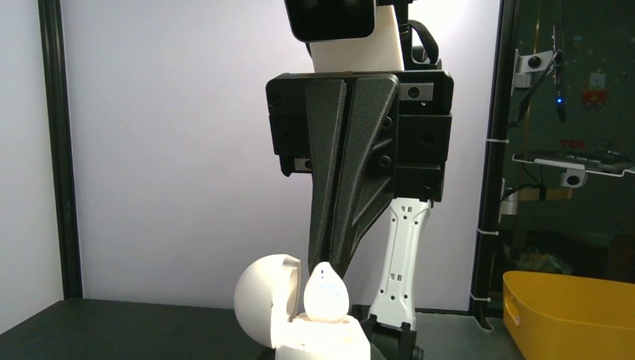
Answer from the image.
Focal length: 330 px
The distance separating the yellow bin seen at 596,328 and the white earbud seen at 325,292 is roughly 643 millimetres.
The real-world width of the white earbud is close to 16 millimetres.
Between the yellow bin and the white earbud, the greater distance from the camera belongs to the yellow bin.
